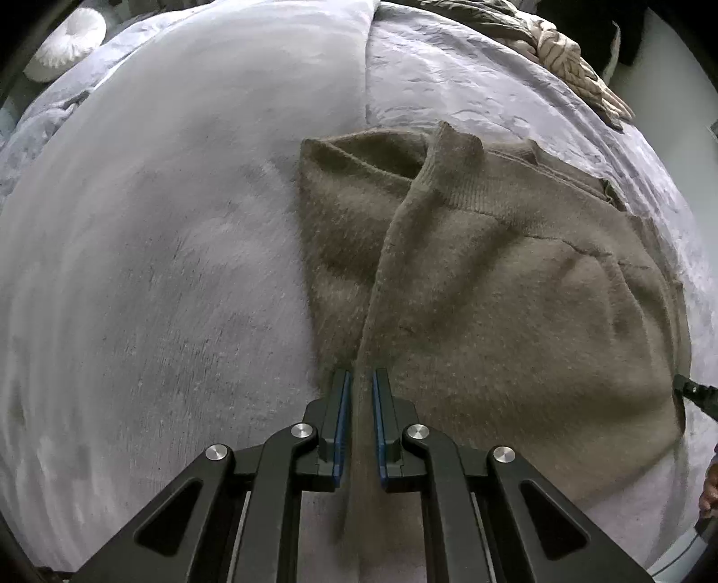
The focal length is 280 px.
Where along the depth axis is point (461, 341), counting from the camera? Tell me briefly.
The z-distance from the camera to point (461, 341) is 0.136 m.
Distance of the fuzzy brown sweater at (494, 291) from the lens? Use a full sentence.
The distance from the camera to the fuzzy brown sweater at (494, 291) is 0.144 m.
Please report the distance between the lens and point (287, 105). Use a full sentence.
The distance between the camera and point (287, 105) comes out to 0.202 m.
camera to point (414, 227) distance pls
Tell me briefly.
Measured from the camera, point (414, 227) is 0.150 m away.
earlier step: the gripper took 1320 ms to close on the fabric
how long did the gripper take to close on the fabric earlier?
1320 ms
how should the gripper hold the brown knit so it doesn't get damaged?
pinch gently, don't yank or stretch it
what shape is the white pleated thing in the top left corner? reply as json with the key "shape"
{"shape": "round"}
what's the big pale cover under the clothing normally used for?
covering a bed
